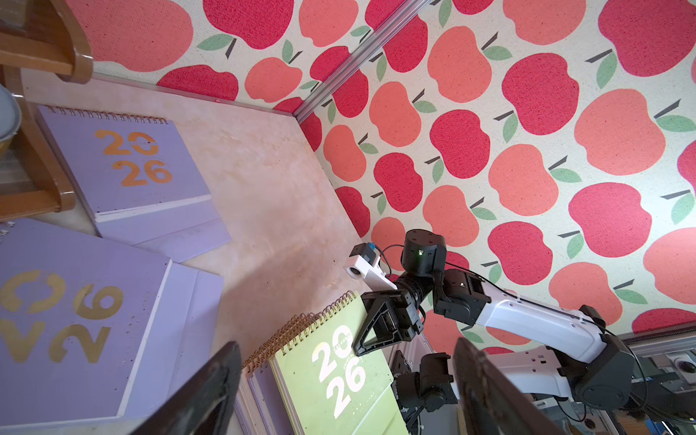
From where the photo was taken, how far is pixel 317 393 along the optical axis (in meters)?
0.278

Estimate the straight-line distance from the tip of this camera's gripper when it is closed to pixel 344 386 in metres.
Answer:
0.259

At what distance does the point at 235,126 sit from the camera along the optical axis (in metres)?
0.548

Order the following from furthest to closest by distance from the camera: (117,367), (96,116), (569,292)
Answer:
(569,292), (96,116), (117,367)

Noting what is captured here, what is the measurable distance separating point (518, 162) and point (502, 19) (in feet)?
1.109

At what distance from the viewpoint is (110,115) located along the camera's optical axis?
33.2cm

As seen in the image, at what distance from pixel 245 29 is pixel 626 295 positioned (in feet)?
3.539

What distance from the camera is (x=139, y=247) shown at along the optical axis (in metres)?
0.301

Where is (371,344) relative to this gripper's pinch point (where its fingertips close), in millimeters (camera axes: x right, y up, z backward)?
(38, -119, -239)

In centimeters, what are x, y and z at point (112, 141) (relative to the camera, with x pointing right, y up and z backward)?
(-30.4, 8.8, -31.9)

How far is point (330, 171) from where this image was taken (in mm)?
885

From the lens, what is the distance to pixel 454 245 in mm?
766

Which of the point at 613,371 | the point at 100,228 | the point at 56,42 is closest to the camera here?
the point at 56,42

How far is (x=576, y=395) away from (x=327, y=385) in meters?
0.404

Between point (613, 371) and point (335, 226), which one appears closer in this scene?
point (613, 371)

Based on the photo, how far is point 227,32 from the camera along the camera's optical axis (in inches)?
17.97

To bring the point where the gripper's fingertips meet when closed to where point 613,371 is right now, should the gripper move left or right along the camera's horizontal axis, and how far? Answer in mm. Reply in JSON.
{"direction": "right", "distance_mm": 394}

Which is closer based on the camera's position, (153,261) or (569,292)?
(153,261)

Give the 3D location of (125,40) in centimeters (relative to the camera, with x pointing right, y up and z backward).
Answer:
(-32.9, 24.5, -36.7)

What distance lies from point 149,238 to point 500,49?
0.838m

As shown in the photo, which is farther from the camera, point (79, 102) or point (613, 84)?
point (613, 84)

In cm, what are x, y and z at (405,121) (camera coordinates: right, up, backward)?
(18.9, 26.3, -74.8)

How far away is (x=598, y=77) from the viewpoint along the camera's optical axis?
561 millimetres

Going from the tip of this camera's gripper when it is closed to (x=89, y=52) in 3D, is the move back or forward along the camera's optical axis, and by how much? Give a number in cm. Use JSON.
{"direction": "forward", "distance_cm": 8.8}

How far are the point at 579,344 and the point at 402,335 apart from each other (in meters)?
0.281

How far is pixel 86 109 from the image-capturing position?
313 mm

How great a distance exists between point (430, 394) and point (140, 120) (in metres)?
0.693
